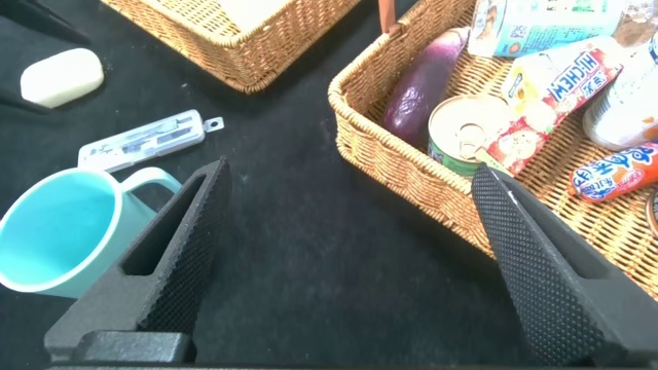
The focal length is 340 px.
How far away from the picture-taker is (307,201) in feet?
0.958

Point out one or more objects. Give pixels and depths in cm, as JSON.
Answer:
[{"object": "white soap block", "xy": [62, 76], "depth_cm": 37.9}]

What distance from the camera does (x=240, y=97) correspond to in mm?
362

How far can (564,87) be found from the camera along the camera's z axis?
0.232 m

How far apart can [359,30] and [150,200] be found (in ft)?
0.958

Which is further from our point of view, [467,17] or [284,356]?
[467,17]

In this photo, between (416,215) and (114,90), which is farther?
(114,90)

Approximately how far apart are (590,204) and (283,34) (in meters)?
0.316

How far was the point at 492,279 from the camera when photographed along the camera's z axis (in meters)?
0.244

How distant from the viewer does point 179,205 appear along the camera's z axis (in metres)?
0.099

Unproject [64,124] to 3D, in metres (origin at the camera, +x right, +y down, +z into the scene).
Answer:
(-0.298, -0.072, 0.374)

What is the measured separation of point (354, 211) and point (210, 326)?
14.4 centimetres

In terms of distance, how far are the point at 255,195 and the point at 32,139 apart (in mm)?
278

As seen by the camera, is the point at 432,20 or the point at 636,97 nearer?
the point at 636,97

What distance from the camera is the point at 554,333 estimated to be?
3.14 inches

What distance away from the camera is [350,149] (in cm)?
29.7

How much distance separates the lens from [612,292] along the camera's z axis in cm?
7.3

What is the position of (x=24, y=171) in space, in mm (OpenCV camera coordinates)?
(-318, -19, 346)
